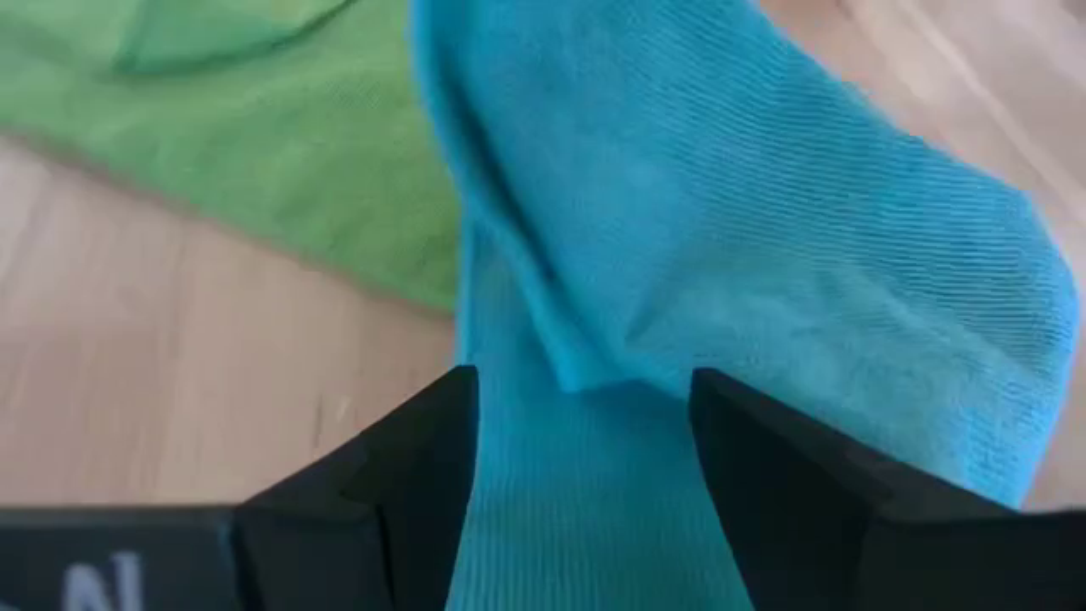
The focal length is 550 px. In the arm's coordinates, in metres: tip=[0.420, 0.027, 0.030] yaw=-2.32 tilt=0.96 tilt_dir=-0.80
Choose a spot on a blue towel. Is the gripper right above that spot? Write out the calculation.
Blue towel: at (715, 223)
Going straight down, the gripper lands at: (579, 455)
Error right in the picture ≈ 0.029 m
Error up in the picture ≈ 0.045 m
Picture right, in the arm's axes = (cos(yaw), sin(yaw)) = (cos(-2.32), sin(-2.32)) = (-0.681, -0.732)
Picture up, in the arm's axes = (-sin(yaw), cos(yaw)) = (0.732, -0.681)
Move = error right * picture right + error up * picture up = 0.029 * (-0.681, -0.732) + 0.045 * (0.732, -0.681) = (0.013, -0.052) m
Target = tip + move = (0.420, 0.027) + (0.013, -0.052) = (0.433, -0.025) m
Length of the move = sqrt(0.013^2 + (-0.052)^2) = 0.054 m
Lined up (within 0.02 m)? 0.054 >= 0.02, so no
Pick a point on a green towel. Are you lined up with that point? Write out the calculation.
Green towel: at (235, 100)
Going straight down, the gripper lands at: (579, 455)
Error right in the picture ≈ -0.120 m
Error up in the picture ≈ 0.123 m
Picture right, in the arm's axes = (cos(yaw), sin(yaw)) = (cos(-2.32), sin(-2.32)) = (-0.681, -0.732)
Picture up, in the arm's axes = (-sin(yaw), cos(yaw)) = (0.732, -0.681)
Move = error right * picture right + error up * picture up = -0.120 * (-0.681, -0.732) + 0.123 * (0.732, -0.681) = (0.172, 0.004) m
Target = tip + move = (0.420, 0.027) + (0.172, 0.004) = (0.592, 0.031) m
Length of the move = sqrt(0.172^2 + 0.004^2) = 0.172 m
Lined up (within 0.02 m)? 0.172 >= 0.02, so no
